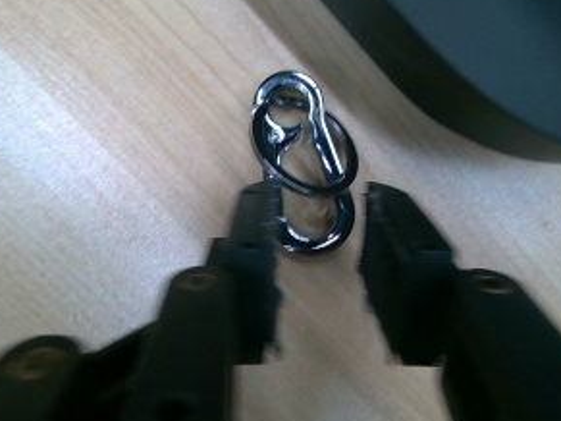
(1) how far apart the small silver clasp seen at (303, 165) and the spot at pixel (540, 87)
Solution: About 7.3 cm
